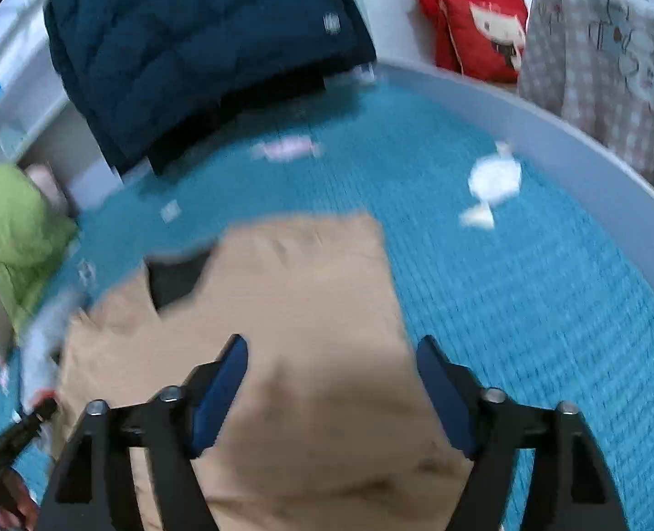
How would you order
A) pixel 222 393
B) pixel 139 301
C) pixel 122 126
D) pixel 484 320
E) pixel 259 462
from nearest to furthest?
pixel 222 393
pixel 259 462
pixel 484 320
pixel 139 301
pixel 122 126

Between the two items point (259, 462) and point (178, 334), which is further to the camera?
point (178, 334)

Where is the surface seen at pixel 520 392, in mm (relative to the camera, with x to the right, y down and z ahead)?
(132, 87, 144)

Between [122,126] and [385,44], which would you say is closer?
[122,126]

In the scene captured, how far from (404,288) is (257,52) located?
1.422ft

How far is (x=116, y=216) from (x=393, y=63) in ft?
2.690

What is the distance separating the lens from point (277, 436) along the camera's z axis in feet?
0.461

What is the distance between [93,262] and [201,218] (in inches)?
13.73

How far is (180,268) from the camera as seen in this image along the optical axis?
1.058 feet

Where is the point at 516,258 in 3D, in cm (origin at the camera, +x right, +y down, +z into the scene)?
(17.0, -0.6, 21.1)

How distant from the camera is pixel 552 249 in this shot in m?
0.201

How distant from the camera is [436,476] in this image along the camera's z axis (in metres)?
0.119

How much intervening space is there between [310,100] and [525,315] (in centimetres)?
72.8

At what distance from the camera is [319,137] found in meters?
0.489

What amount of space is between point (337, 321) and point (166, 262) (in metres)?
0.277

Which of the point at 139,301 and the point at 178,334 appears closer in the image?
the point at 178,334

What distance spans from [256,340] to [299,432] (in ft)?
0.259

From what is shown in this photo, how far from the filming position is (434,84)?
1.386ft

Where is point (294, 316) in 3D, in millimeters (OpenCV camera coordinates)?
(-24, 37, 204)

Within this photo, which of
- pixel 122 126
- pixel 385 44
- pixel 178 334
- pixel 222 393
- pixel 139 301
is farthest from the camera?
pixel 385 44

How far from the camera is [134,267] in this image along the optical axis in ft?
1.293

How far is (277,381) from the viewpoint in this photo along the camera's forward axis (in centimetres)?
17.0

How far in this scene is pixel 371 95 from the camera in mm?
570
